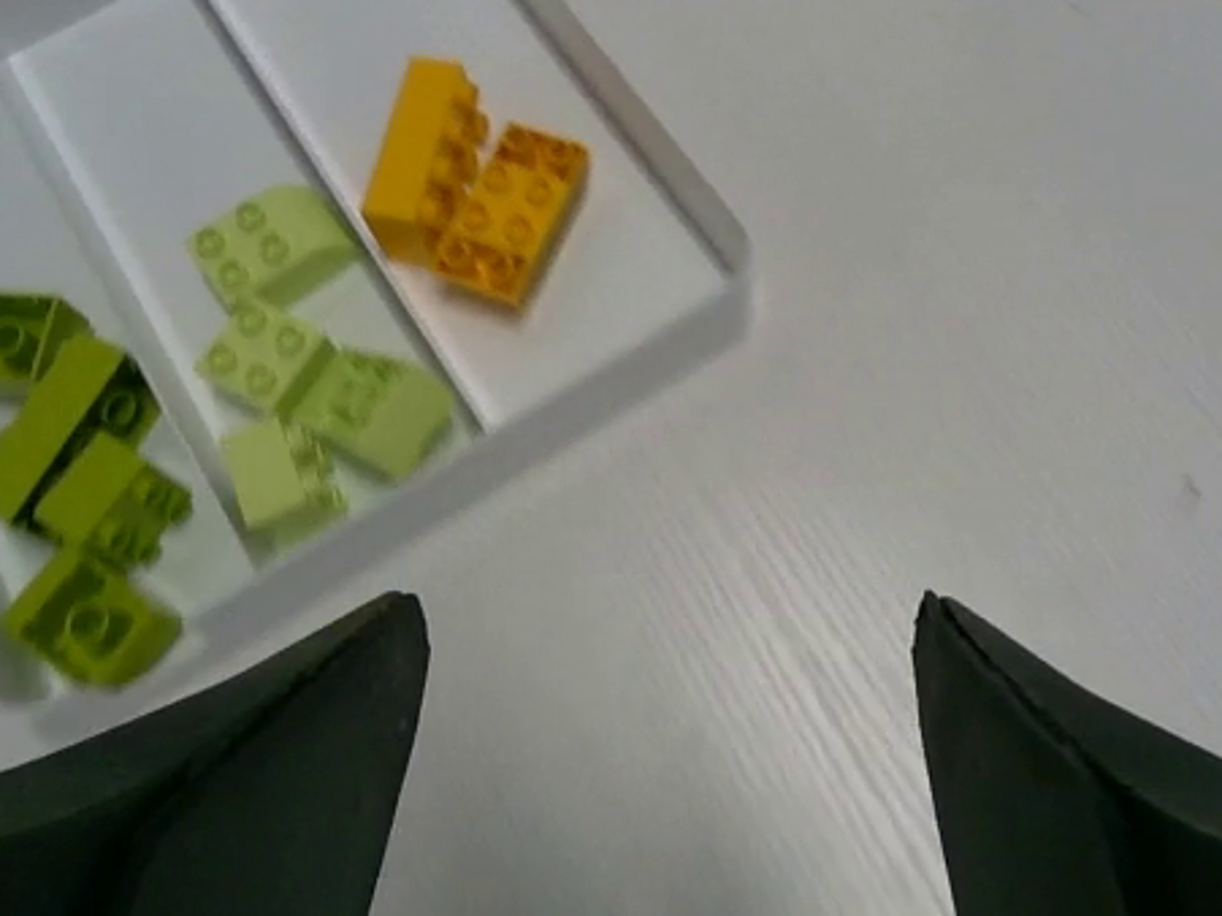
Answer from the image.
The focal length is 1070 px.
Q: Suppose each object is pasted where the other one was. Is the lime brick at pixel (77, 616) now to the right or left of the orange-yellow lego at pixel (426, 163)?
A: Right
Q: Splitting the picture with one vertical line so the orange-yellow lego at pixel (426, 163) and the lime brick at pixel (77, 616) land on different sides, which side gets the lime brick at pixel (77, 616): right or left?
A: Left
Q: Sweeping your eyes across from the right edge, would the shallow white divided plastic tray at pixel (199, 47) be seen before or after the midpoint?
A: After
